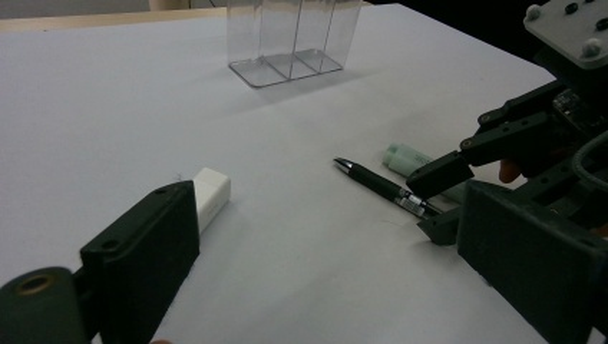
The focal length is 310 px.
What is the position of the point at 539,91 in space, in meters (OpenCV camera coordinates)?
(0.145, -0.050, 0.189)

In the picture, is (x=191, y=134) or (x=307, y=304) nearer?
(x=307, y=304)

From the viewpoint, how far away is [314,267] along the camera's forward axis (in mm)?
176

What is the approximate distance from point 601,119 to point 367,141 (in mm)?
151

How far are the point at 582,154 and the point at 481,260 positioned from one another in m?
0.105

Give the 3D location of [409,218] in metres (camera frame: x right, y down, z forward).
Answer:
(0.073, 0.032, 0.215)

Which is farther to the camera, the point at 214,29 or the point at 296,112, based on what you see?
the point at 214,29

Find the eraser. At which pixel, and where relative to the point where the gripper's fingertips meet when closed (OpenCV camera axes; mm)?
[210, 194], offset (-63, 5, 64)

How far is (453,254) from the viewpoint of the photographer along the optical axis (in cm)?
19.9

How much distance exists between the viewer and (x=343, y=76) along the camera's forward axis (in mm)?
359

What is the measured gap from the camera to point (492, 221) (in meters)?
0.080

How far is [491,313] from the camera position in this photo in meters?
0.173

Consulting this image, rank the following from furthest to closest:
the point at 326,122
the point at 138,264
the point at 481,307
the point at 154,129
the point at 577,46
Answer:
1. the point at 326,122
2. the point at 154,129
3. the point at 481,307
4. the point at 577,46
5. the point at 138,264

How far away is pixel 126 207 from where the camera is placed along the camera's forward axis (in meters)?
0.185

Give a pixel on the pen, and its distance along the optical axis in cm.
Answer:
[373,185], 22.6 cm

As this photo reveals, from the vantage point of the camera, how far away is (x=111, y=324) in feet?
0.205

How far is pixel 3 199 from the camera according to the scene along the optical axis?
0.574 ft

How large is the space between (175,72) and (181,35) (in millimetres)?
94

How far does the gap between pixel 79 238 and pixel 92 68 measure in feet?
0.644
